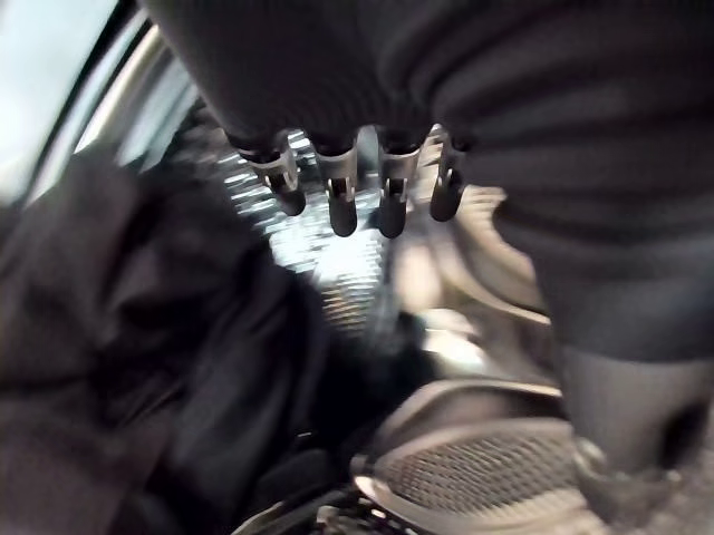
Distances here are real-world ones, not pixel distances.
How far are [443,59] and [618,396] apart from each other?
65 millimetres

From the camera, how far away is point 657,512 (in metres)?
0.086

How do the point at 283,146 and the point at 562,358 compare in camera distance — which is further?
the point at 283,146

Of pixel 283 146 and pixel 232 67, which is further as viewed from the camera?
pixel 283 146

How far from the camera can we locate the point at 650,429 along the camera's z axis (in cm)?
6.8

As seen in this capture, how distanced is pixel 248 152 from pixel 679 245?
0.308 feet

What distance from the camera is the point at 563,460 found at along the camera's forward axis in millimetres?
133

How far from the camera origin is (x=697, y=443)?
69 millimetres

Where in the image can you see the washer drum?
(491, 468)

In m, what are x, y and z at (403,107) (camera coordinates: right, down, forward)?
(0.007, -0.031, 0.060)

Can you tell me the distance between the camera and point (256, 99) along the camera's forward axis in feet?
0.206

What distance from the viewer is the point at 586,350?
0.064 meters

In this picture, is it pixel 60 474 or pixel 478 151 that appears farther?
pixel 60 474

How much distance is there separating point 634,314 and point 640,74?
0.117 ft

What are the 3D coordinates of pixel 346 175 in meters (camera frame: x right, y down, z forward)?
(-0.006, -0.040, 0.123)

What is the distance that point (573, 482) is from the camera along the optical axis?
0.433ft

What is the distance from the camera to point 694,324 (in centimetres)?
5.2
